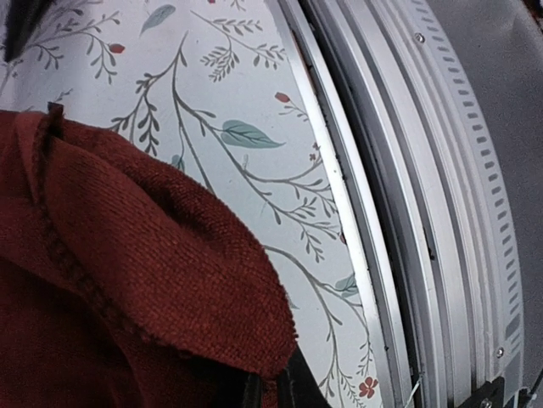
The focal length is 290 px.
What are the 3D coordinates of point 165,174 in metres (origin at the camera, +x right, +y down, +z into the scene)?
(-0.037, -0.009, 0.099)

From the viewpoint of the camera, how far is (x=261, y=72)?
0.158 m

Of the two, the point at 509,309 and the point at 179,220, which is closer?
the point at 179,220

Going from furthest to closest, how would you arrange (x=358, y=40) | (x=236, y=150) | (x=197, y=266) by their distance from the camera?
(x=358, y=40) > (x=236, y=150) > (x=197, y=266)

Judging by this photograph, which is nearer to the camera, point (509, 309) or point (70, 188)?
point (70, 188)

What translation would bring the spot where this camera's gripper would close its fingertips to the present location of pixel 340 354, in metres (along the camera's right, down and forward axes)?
(0.040, 0.034, 0.049)

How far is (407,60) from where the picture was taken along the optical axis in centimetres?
18.7

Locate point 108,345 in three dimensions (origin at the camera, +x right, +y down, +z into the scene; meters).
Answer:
(-0.074, 0.067, 0.108)

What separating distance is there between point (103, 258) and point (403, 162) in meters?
0.171

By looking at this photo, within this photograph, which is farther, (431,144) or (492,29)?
(492,29)

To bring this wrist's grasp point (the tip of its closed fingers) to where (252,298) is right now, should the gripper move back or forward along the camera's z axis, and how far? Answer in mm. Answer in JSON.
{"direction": "back", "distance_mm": 20}

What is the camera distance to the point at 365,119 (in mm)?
175

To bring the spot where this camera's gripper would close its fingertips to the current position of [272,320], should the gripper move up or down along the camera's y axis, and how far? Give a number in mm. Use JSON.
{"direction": "up", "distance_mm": 19}

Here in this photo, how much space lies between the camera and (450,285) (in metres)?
0.167

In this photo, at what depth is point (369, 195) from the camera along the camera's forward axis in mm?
170

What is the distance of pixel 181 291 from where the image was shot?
0.226 feet

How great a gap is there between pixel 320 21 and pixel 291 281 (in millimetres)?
174

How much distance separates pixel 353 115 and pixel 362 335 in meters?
0.137

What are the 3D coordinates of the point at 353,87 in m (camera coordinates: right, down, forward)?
(0.056, -0.074, 0.177)

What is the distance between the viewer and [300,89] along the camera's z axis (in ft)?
0.533

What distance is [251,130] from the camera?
151 millimetres

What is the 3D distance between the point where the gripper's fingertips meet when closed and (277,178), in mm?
84

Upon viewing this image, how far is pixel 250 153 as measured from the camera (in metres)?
0.148

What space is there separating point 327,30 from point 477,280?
0.703ft

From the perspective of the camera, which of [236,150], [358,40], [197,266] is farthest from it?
[358,40]

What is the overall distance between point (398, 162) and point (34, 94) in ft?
0.746

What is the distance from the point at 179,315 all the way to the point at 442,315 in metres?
0.179
